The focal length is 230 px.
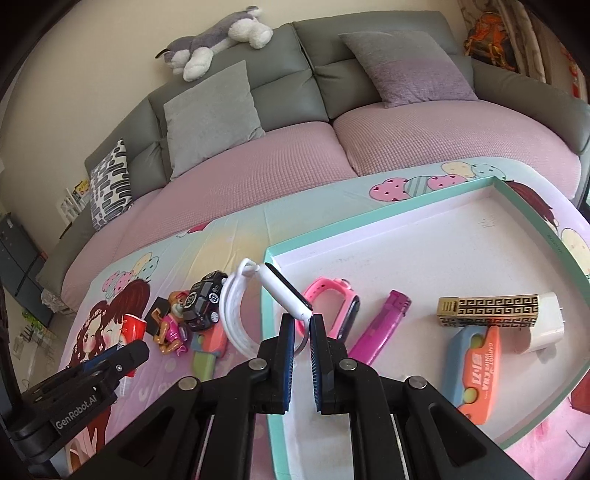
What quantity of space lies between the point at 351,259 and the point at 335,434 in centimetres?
15.7

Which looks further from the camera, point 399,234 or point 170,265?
point 170,265

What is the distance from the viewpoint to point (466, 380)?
3.83 inches

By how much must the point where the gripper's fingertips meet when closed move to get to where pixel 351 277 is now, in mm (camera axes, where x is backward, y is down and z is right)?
(-76, -21, 47)

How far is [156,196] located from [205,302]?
73.5 cm

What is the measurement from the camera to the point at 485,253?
0.535 feet

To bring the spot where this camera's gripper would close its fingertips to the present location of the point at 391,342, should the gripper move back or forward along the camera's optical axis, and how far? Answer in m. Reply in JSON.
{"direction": "forward", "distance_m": 0.024}

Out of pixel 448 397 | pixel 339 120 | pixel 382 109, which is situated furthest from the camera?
pixel 339 120

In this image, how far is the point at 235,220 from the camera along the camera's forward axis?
1.156 ft

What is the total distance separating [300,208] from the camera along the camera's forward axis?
1.021 feet

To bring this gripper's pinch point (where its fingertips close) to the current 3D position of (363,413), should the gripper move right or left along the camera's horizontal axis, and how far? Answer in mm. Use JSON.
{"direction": "right", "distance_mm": 17}

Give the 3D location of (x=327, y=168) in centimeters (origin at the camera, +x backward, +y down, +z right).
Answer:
(-40.9, -17.7, 5.5)

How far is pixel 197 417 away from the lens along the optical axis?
54 mm

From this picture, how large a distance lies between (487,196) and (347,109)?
707mm

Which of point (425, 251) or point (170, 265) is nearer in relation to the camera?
point (425, 251)

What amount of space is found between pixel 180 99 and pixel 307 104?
0.524 metres

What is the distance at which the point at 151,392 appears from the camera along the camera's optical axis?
7.45 inches

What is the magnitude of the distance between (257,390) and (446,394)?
11.8 centimetres

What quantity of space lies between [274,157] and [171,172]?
0.687 metres

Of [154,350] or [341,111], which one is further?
[341,111]

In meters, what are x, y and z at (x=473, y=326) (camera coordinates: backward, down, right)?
(-0.117, 0.045, 0.119)

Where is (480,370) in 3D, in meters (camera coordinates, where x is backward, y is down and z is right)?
(-0.096, 0.069, 0.114)

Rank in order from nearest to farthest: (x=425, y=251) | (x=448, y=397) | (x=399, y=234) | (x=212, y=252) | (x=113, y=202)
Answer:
1. (x=448, y=397)
2. (x=425, y=251)
3. (x=399, y=234)
4. (x=212, y=252)
5. (x=113, y=202)

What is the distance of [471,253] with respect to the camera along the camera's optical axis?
0.170 m

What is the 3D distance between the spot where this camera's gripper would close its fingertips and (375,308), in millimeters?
78

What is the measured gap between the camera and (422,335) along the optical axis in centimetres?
14.7

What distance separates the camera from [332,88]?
0.674 metres
